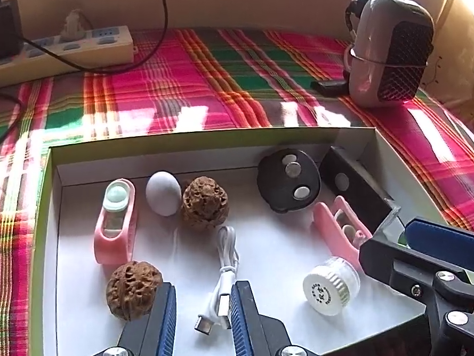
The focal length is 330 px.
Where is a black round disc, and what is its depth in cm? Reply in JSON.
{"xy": [288, 181], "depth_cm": 20.7}
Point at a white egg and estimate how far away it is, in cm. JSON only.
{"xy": [162, 192], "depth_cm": 18.7}
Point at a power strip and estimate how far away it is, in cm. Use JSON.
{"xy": [31, 61], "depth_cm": 30.3}
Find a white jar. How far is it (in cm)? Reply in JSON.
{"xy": [329, 287], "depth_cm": 15.2}
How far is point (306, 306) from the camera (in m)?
0.168
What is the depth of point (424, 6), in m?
0.483
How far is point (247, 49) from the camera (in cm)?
40.5
